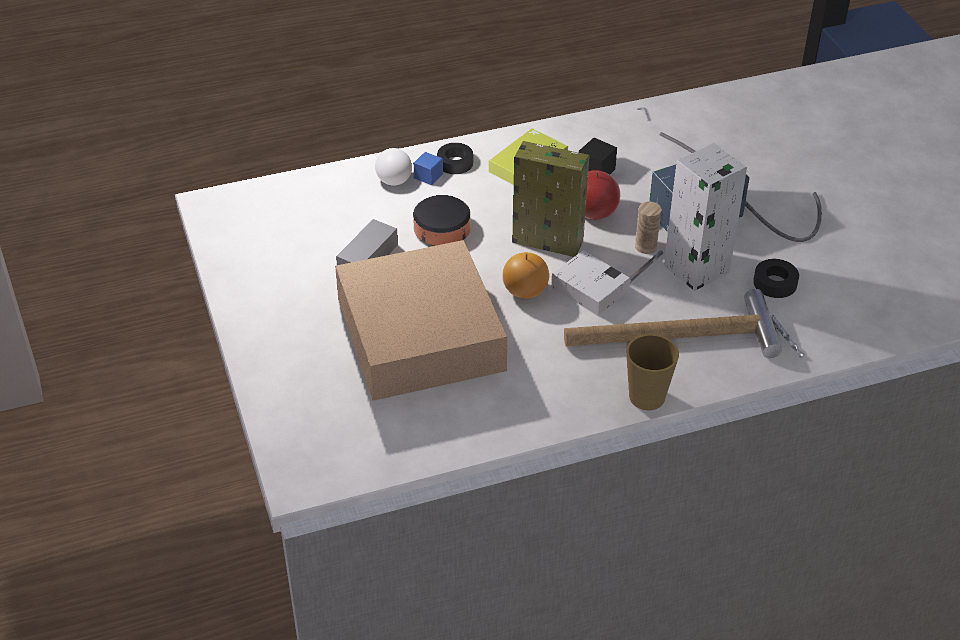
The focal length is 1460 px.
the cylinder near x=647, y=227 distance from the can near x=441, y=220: 0.30 m
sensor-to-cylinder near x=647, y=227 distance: 2.10 m
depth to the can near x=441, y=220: 2.14 m
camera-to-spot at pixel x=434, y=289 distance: 1.99 m
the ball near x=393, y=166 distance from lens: 2.21 m
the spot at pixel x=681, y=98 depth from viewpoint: 2.41 m
